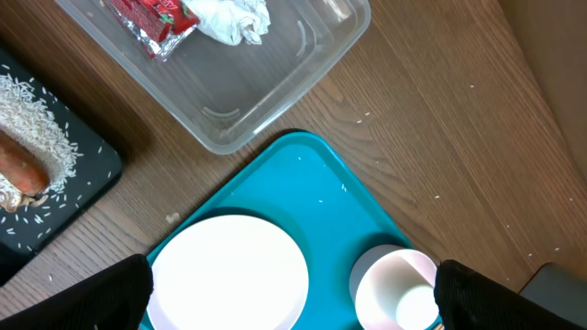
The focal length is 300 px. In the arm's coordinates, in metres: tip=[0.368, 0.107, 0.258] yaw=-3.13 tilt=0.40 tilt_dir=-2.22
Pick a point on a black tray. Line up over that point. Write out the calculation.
Black tray: at (98, 165)
Spot straight below the gripper: (236, 163)
Error right in the picture ≈ -0.143 m
Error up in the picture ≈ 0.003 m
Picture right, in the arm's axes = (cos(yaw), sin(yaw)) = (cos(-3.13), sin(-3.13)) = (-1.000, -0.012)
Picture up, in the arm's axes = (-sin(yaw), cos(yaw)) = (0.012, -1.000)
Move = error right · picture right + error up · picture up = -0.143 · (-1.000, -0.012) + 0.003 · (0.012, -1.000) = (0.143, -0.001) m
Goal = tip + move = (0.368, 0.107) + (0.143, -0.001) = (0.511, 0.106) m
Distance to move = √(0.143² + (-0.001)²) = 0.143 m
Lined up already (within 0.02 m)? 0.143 ≥ 0.02, so no
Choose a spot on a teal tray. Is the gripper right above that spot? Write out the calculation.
Teal tray: at (296, 188)
Spot straight below the gripper: (236, 163)
Error right in the picture ≈ 0.073 m
Error up in the picture ≈ -0.031 m
Picture right, in the arm's axes = (cos(yaw), sin(yaw)) = (cos(-3.13), sin(-3.13)) = (-1.000, -0.012)
Picture up, in the arm's axes = (-sin(yaw), cos(yaw)) = (0.012, -1.000)
Move = error right · picture right + error up · picture up = 0.073 · (-1.000, -0.012) + (-0.031) · (0.012, -1.000) = (-0.073, 0.030) m
Goal = tip + move = (0.368, 0.107) + (-0.073, 0.030) = (0.295, 0.137) m
Distance to move = √((-0.073)² + 0.030²) = 0.079 m
Lined up (within 0.02 m)? 0.079 ≥ 0.02, so no
